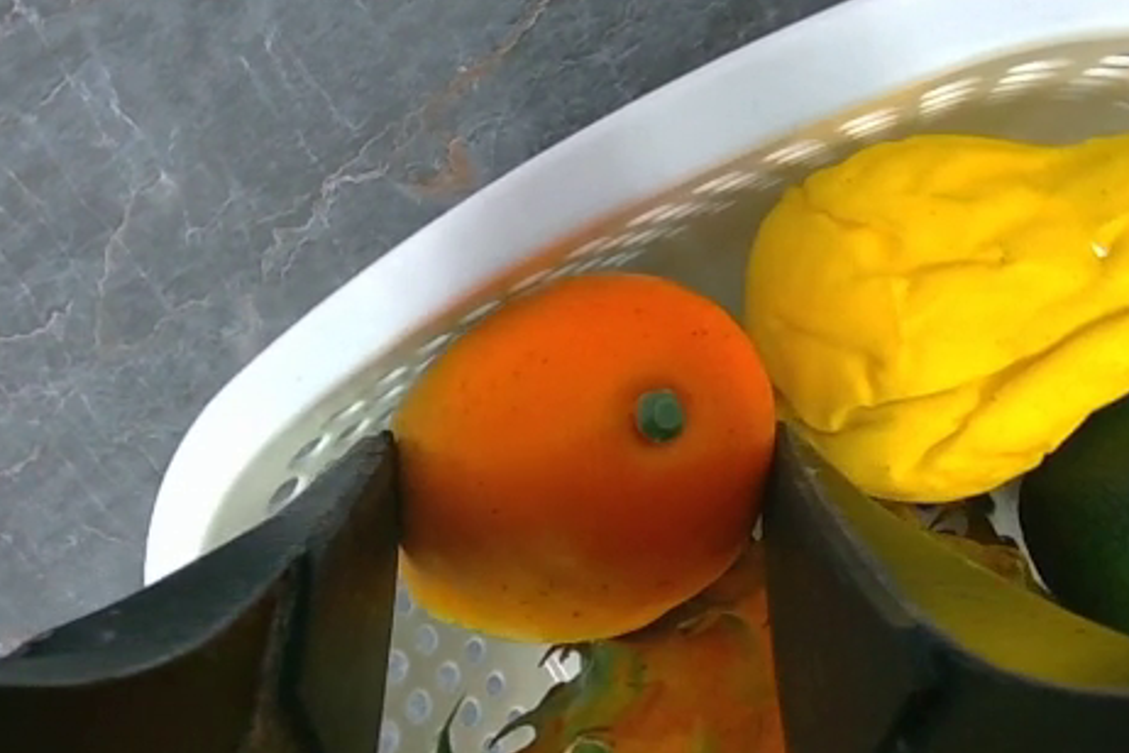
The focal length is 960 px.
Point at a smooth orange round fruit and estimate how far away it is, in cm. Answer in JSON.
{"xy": [587, 438], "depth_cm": 12.4}
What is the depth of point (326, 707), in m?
0.095
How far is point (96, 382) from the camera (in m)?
0.280
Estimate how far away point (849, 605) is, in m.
0.094
